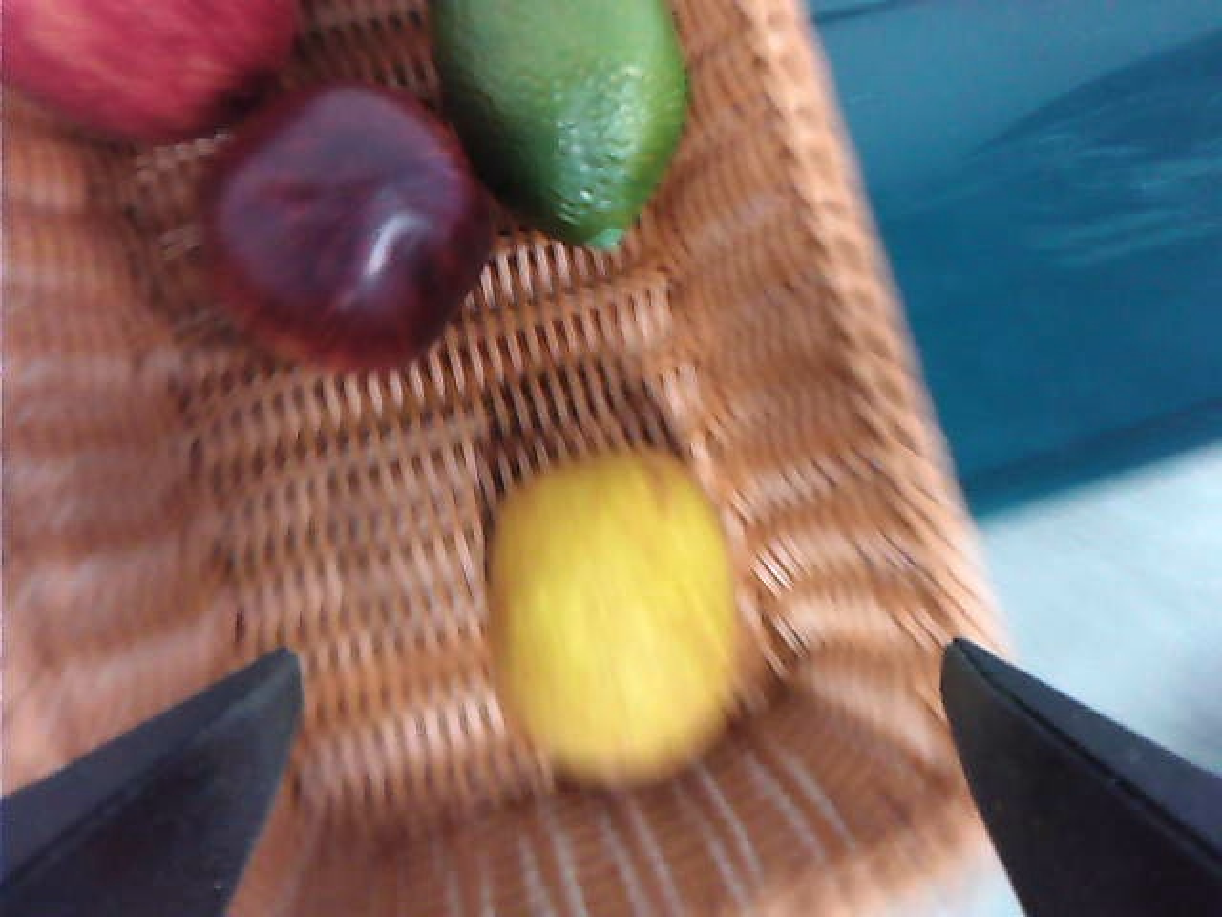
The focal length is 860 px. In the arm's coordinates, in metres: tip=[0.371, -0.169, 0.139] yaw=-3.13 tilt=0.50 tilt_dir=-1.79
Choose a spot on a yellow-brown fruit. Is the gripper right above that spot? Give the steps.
Yellow-brown fruit: at (615, 616)
Spot straight below the gripper: (599, 637)
Error right in the image ≈ 0.003 m
Error up in the image ≈ 0.004 m
Image right, in the arm's axes = (cos(yaw), sin(yaw)) = (cos(-3.13), sin(-3.13)) = (-1.000, -0.012)
Image up, in the arm's axes = (-sin(yaw), cos(yaw)) = (0.012, -1.000)
Move = error right × image right + error up × image up = 0.003 × (-1.000, -0.012) + 0.004 × (0.012, -1.000) = (-0.003, -0.004) m
New position = tip + move = (0.371, -0.169) + (-0.003, -0.004) = (0.368, -0.173) m
Distance to move = √((-0.003)² + (-0.004)²) = 0.005 m
Lined up (within 0.02 m)? 0.005 < 0.02, so yes
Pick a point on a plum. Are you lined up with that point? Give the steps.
Plum: at (344, 218)
Spot straight below the gripper: (599, 637)
Error right in the image ≈ -0.049 m
Error up in the image ≈ 0.081 m
Image right, in the arm's axes = (cos(yaw), sin(yaw)) = (cos(-3.13), sin(-3.13)) = (-1.000, -0.012)
Image up, in the arm's axes = (-sin(yaw), cos(yaw)) = (0.012, -1.000)
Move = error right × image right + error up × image up = -0.049 × (-1.000, -0.012) + 0.081 × (0.012, -1.000) = (0.050, -0.080) m
New position = tip + move = (0.371, -0.169) + (0.050, -0.080) = (0.421, -0.249) m
Distance to move = √(0.050² + (-0.080)²) = 0.094 m
Lined up (within 0.02 m)? 0.094 ≥ 0.02, so no
